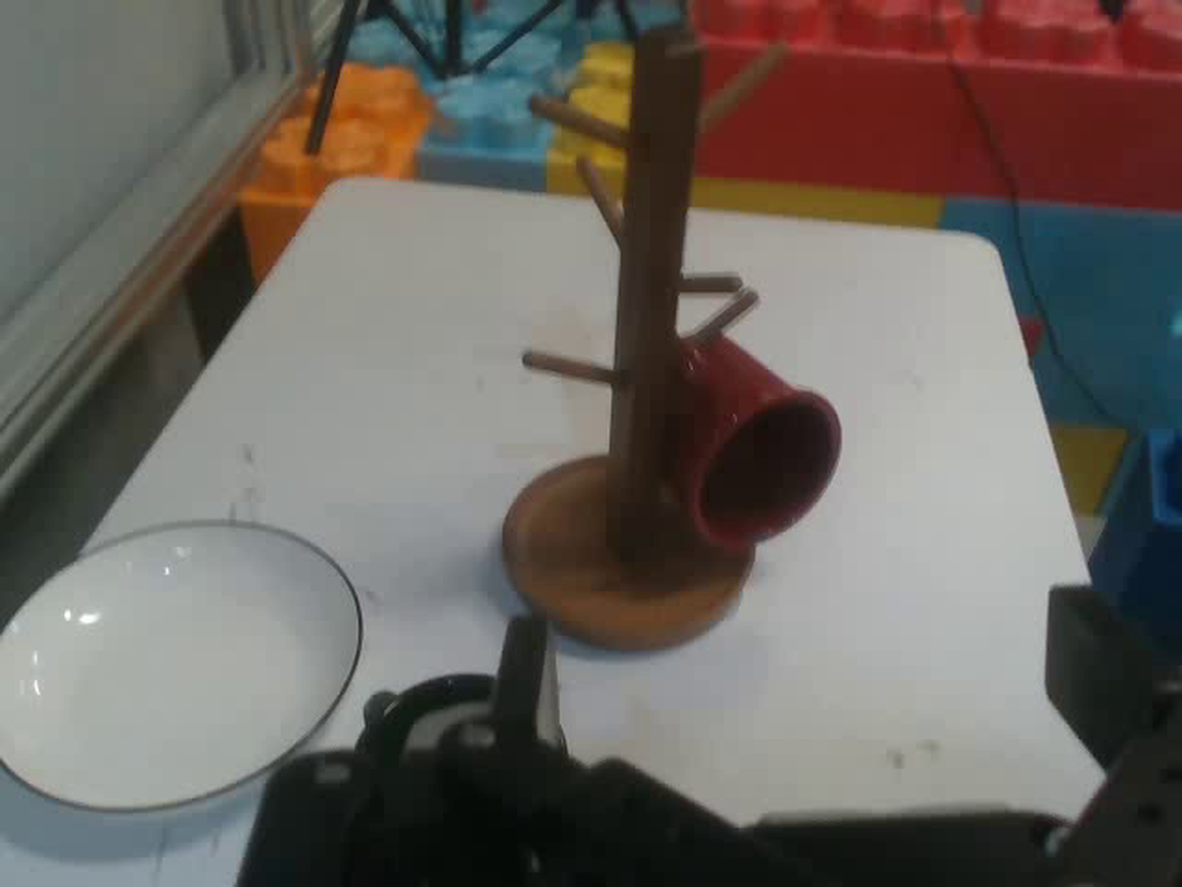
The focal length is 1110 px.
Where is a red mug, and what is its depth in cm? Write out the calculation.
Pixel: (748, 481)
Opposite edges: (690, 519), (777, 377)
Span in pixels = sqrt((777 - 690)^2 + (519 - 377)^2) = 167 px
Real span: about 8.9 cm
Distance from the camera = focal length * real span / span in pixels = 1110 * 8.9 / 167 = 59.2 cm
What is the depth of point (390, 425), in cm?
74.6
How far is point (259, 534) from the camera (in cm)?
62.6
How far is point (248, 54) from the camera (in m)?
1.251
